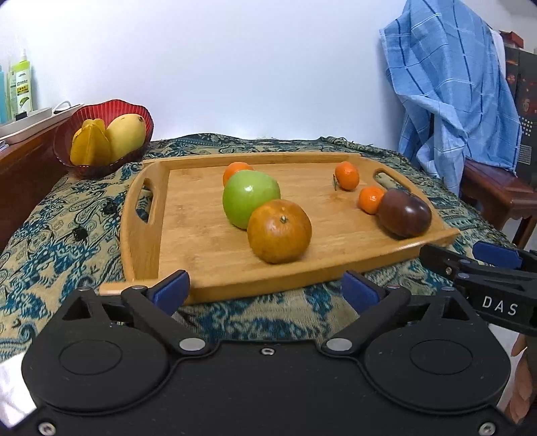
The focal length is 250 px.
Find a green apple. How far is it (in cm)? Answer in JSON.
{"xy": [249, 198], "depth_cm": 23.3}
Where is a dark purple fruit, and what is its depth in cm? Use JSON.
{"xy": [404, 212], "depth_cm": 23.7}
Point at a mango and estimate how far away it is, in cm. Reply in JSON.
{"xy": [125, 131], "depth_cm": 37.8}
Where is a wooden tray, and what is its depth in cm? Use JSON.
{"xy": [187, 231], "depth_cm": 24.8}
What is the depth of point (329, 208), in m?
0.309
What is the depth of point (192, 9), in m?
0.472
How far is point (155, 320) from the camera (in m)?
0.070
